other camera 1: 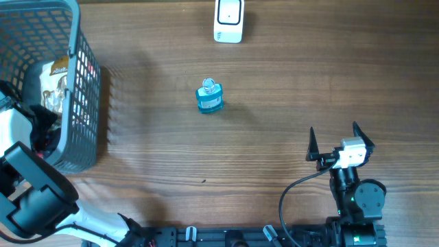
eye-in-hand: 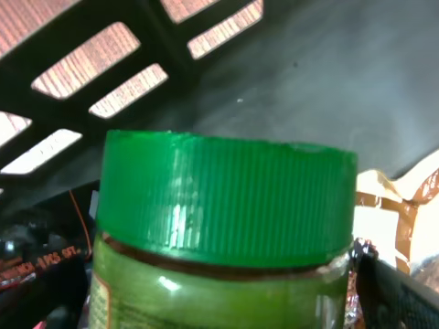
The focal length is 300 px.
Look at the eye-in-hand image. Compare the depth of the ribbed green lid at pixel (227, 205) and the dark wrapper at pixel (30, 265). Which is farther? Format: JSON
{"result": "dark wrapper"}

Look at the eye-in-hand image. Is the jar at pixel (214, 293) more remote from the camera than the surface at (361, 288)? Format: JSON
{"result": false}

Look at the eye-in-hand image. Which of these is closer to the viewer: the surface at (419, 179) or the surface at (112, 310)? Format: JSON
{"result": "surface at (112, 310)"}

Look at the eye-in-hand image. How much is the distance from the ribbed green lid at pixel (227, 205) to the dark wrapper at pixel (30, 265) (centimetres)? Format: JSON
{"result_cm": 10.4}

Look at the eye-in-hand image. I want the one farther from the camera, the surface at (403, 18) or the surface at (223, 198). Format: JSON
{"result": "surface at (403, 18)"}

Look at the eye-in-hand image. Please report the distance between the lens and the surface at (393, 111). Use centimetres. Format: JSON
{"result_cm": 10.9}

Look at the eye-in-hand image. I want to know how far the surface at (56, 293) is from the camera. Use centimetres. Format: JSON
{"result_cm": 8.0}

